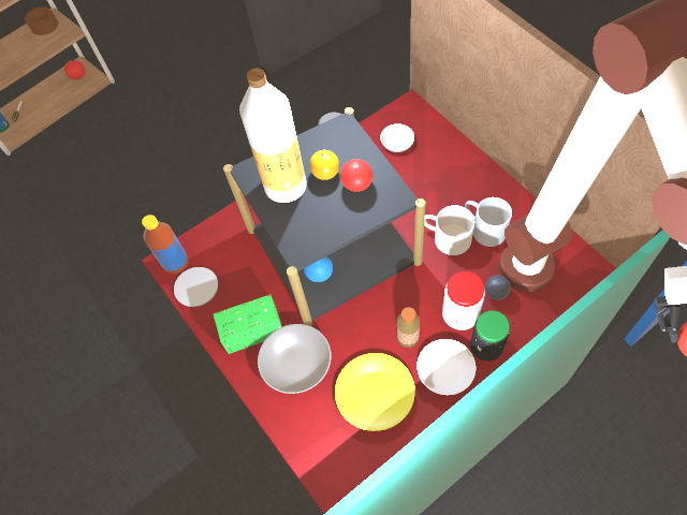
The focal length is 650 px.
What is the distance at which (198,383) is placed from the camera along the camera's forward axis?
7.190 feet

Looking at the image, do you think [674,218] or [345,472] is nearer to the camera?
[674,218]

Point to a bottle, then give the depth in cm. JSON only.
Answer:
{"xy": [408, 327], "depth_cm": 133.2}

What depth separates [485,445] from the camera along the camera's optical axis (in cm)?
178.7

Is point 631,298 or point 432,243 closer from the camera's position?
point 432,243

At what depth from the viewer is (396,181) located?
1.33 m

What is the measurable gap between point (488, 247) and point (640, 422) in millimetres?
946

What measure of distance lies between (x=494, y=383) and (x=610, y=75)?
56.6 centimetres

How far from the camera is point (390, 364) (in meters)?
1.39

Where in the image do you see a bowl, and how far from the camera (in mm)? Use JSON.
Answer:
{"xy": [446, 367], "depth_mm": 1382}

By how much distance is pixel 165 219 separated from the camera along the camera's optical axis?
252.7cm

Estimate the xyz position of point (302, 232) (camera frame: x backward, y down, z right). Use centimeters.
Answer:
(-128.7, -5.0, -8.1)

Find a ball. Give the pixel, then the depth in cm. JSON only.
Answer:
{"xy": [319, 270], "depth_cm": 144.5}

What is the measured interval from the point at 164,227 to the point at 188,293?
0.559ft

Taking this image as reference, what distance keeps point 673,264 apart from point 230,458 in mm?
1676

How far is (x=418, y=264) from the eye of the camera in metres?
1.51

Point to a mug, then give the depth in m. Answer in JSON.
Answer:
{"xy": [492, 216], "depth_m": 1.546}

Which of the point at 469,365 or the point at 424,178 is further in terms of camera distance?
the point at 424,178

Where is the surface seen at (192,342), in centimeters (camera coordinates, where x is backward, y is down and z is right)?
(-226.5, 29.5, -51.8)

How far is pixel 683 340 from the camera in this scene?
3.305 ft

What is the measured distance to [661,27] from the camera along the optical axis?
777 millimetres
